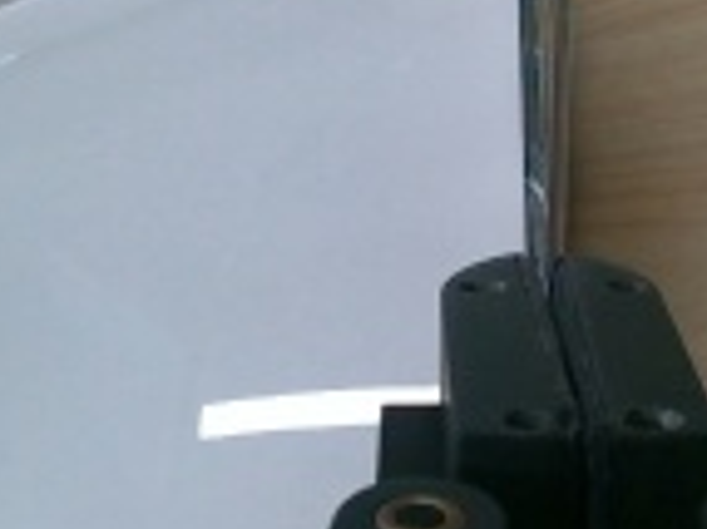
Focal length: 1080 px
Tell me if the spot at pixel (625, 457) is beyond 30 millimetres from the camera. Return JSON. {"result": true}
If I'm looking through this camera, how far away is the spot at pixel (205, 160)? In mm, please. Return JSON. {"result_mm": 182}
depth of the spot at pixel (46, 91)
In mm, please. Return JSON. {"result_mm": 208}
